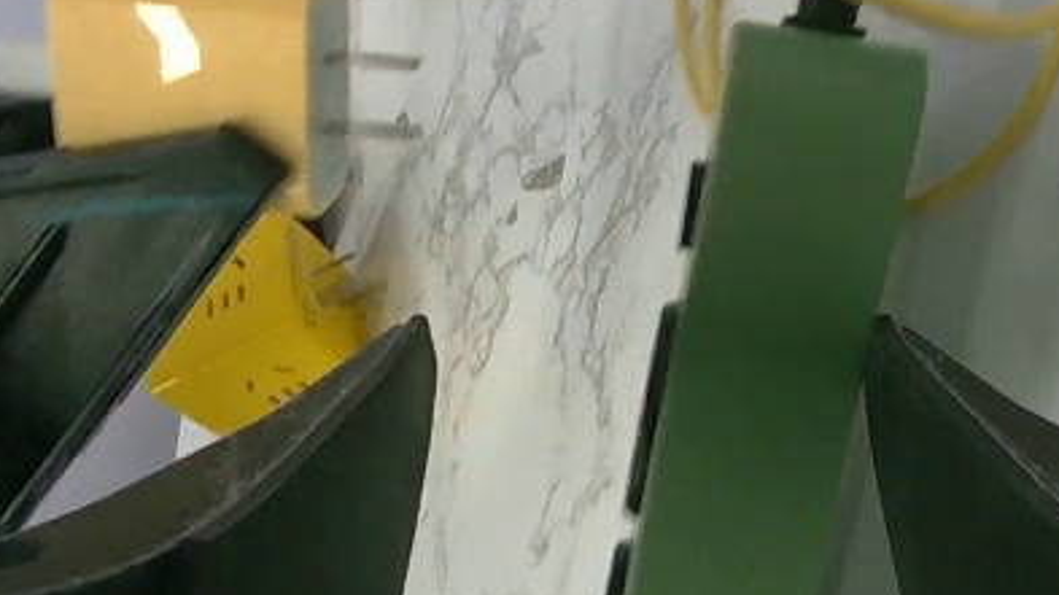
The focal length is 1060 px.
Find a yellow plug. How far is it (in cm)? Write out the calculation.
Pixel: (276, 321)
Endpoints: (203, 425), (330, 254)
Size in the image = sqrt((330 - 203)^2 + (425 - 254)^2) = 213 px
Actual size: about 7.9 cm
Depth = focal length * actual size / size in the image = 1060 * 7.9 / 213 = 39.3 cm
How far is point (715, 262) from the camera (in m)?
0.151
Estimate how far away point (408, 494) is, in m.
0.134
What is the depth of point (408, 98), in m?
0.414
